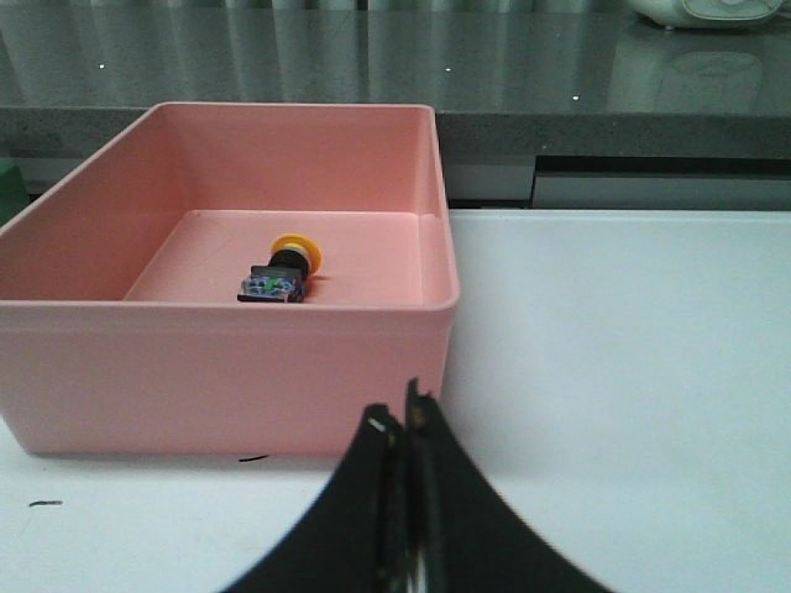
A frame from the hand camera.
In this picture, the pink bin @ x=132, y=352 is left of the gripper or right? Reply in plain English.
Relative to the end effector, the pink bin @ x=132, y=352 falls on the left.
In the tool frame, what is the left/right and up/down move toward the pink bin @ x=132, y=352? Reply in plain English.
To line the gripper up with the pink bin @ x=132, y=352 in its own frame, it should move 0.123 m to the left and 0.058 m down.
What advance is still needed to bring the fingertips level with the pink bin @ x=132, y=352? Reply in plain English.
The approach-axis offset between the TCP and the pink bin @ x=132, y=352 is 0.153 m.
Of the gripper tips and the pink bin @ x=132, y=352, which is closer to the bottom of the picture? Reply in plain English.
The gripper tips are closer to the bottom edge than the pink bin @ x=132, y=352.
